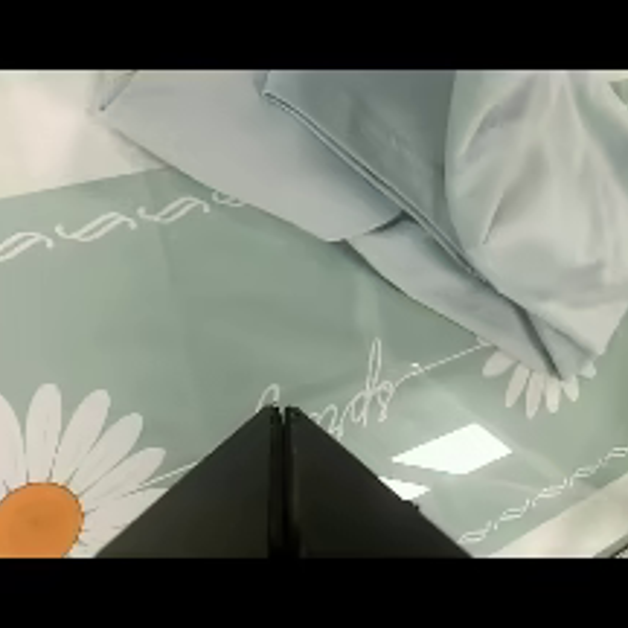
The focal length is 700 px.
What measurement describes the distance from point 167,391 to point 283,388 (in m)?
0.060

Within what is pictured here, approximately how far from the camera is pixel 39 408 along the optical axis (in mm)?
282

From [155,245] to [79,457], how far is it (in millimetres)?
96

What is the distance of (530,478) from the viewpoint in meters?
0.447

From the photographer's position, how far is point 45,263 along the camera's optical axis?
0.911 feet

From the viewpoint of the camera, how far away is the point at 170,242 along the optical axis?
0.305m

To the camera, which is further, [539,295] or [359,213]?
[539,295]

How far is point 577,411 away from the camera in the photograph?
0.465 metres

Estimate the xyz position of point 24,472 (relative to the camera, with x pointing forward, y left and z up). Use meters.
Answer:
(0.281, 0.118, -0.065)

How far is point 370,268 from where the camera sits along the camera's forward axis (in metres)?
0.363

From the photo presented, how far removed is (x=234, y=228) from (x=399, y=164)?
0.101 m

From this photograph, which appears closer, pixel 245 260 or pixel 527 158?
pixel 245 260

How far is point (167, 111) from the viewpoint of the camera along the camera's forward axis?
297mm

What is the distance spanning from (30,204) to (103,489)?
0.124m

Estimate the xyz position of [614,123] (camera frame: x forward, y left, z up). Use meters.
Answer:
(0.451, -0.191, 0.121)

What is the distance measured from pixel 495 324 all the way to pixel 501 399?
0.048 m

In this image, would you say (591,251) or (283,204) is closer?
(283,204)

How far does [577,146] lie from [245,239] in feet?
0.766

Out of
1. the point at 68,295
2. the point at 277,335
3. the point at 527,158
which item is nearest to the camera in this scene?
the point at 68,295

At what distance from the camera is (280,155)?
328mm

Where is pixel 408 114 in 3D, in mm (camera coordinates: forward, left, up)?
(365, -49, 103)

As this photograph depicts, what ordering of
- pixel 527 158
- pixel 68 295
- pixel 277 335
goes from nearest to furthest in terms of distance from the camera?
pixel 68 295 → pixel 277 335 → pixel 527 158

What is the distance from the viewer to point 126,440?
0.303 meters
